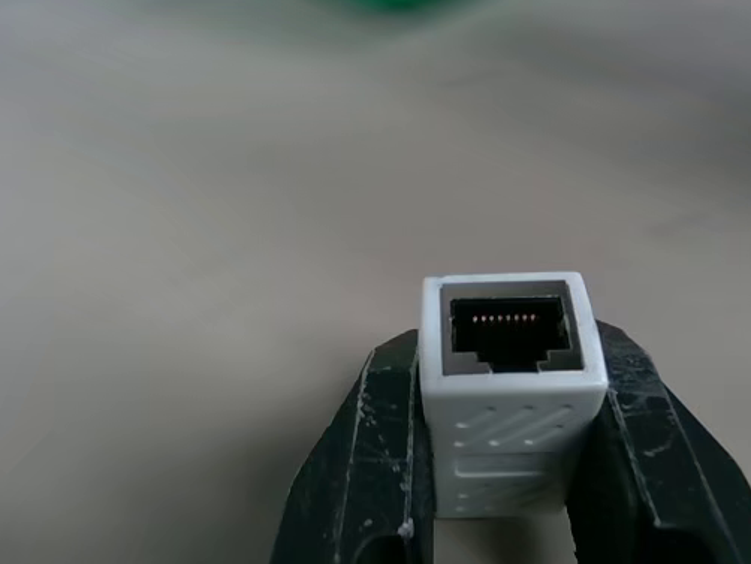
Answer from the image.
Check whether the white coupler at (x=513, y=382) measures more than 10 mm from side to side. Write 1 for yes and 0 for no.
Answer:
1
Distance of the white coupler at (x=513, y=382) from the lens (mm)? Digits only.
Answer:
69
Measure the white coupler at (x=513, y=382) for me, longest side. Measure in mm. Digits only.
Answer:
33
